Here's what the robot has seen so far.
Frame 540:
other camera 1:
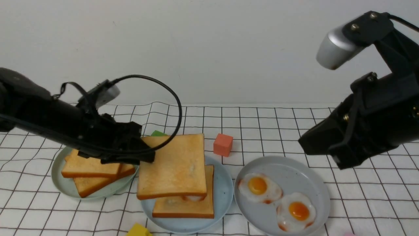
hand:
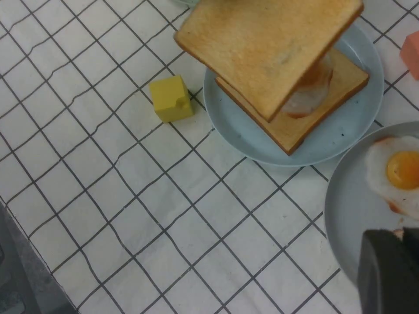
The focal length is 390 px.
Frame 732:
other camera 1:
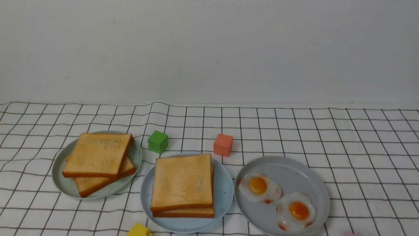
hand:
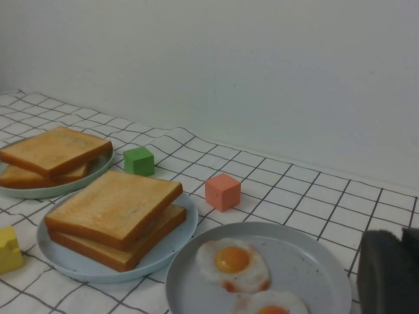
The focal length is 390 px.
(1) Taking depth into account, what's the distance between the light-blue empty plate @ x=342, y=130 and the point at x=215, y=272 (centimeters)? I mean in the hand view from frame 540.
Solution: 19.4cm
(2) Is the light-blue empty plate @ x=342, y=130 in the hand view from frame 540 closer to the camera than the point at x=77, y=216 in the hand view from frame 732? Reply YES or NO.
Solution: YES
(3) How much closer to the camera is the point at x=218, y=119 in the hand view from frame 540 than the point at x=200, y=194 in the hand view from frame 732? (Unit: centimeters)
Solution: 14.5cm
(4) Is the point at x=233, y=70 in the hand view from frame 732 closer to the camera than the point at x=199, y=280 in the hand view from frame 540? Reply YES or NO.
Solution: NO
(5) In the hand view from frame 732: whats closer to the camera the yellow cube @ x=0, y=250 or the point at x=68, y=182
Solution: the yellow cube @ x=0, y=250
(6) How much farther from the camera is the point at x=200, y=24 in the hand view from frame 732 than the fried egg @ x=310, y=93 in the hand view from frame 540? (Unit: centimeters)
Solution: 27.8cm
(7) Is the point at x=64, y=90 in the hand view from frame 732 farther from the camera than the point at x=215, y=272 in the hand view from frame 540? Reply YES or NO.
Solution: YES
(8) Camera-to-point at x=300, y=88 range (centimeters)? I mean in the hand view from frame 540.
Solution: 36.4cm
